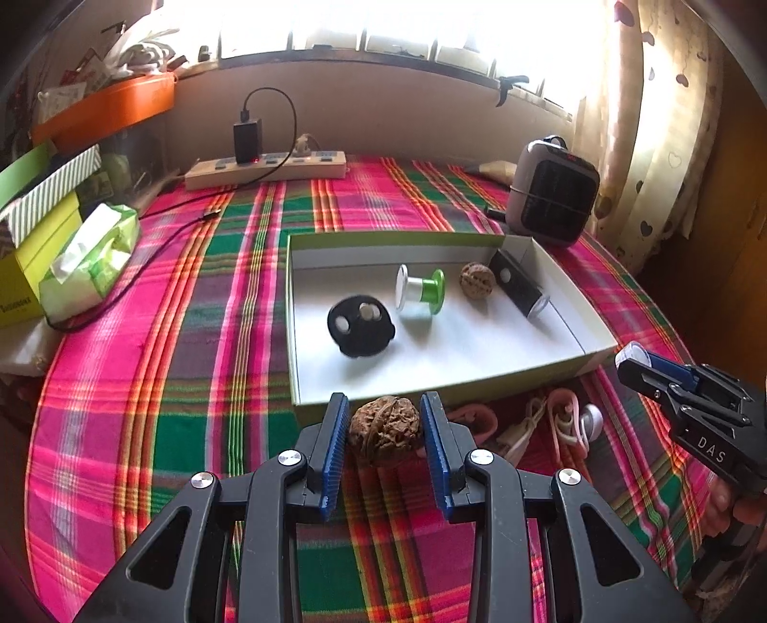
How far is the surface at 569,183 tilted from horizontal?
83 degrees
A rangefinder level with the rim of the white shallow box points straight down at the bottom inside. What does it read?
3.3 centimeters
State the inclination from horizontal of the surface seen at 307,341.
3 degrees
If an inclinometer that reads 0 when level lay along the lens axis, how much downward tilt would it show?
45 degrees
